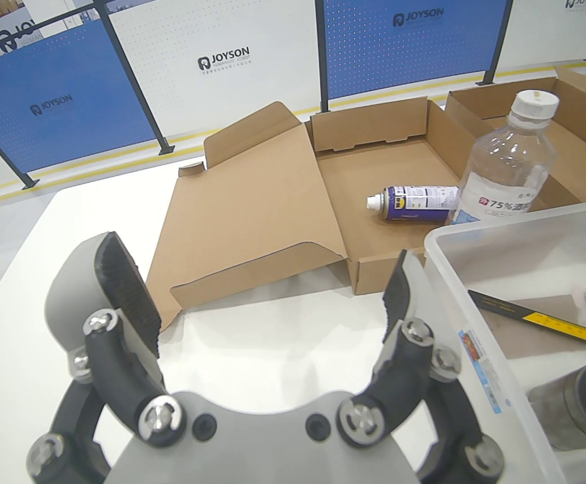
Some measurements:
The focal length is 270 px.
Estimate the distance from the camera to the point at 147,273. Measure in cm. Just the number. 37.5
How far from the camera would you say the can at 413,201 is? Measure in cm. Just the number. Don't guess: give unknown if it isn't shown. 35.6
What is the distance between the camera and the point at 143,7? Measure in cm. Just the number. 163.4
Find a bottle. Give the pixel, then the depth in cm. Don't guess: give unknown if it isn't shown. 504,175, 24.3 centimetres
